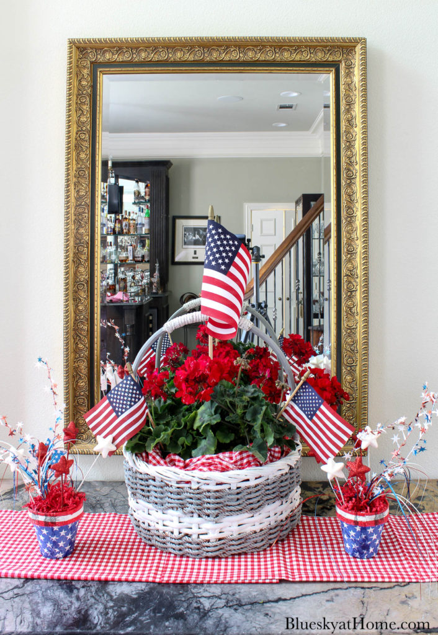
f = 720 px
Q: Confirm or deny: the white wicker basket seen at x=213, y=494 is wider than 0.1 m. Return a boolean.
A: true
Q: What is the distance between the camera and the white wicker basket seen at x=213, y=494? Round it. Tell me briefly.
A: 1.3 m or so.
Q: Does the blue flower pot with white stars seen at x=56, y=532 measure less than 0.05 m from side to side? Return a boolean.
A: false
